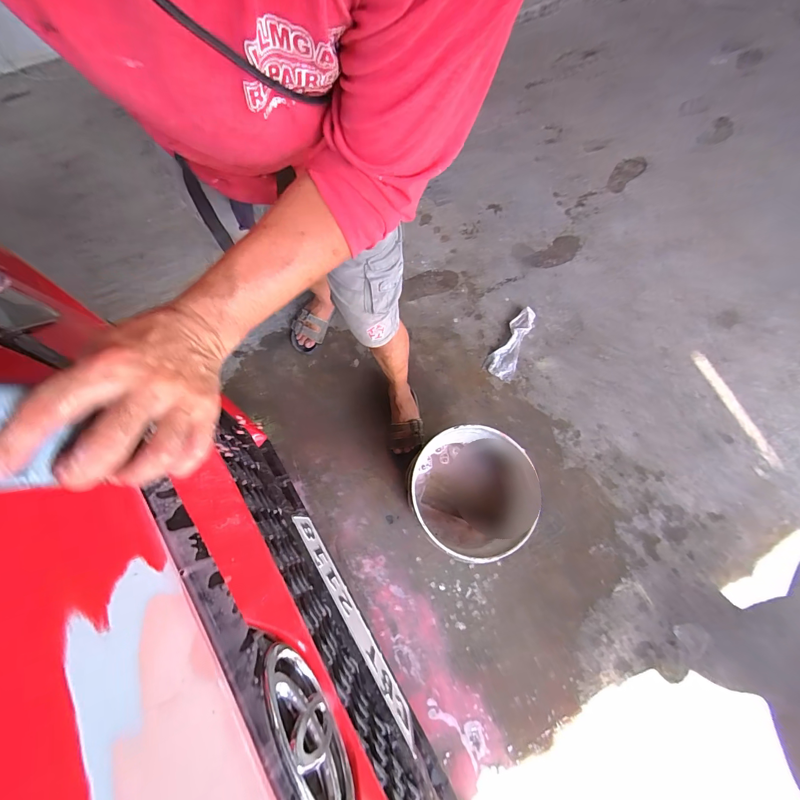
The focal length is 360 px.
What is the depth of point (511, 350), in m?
1.290
